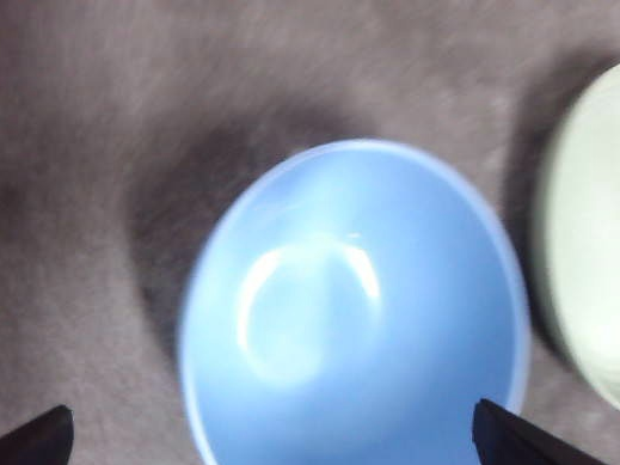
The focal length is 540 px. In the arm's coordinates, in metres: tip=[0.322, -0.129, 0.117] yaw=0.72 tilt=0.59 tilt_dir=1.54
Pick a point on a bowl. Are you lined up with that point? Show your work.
Bowl: pixel (351, 347)
Going straight down, the gripper lands at: (195, 385)
Gap right in the image ≈ 0.076 m
Gap up in the image ≈ 0.011 m
Image right, in the arm's axes = (cos(yaw), sin(yaw)) = (cos(0.72), sin(0.72)) = (0.752, 0.659)
Image up, in the arm's axes = (-sin(yaw), cos(yaw)) = (-0.659, 0.752)
Move = gap right × image right + gap up × image up = 0.076 × (0.752, 0.659) + 0.011 × (-0.659, 0.752) = (0.050, 0.058) m
New position = tip + move = (0.322, -0.129) + (0.050, 0.058) = (0.372, -0.071) m
Distance to move = √(0.050² + 0.058²) = 0.077 m
Lined up (within 0.02 m)? 0.077 ≥ 0.02, so no
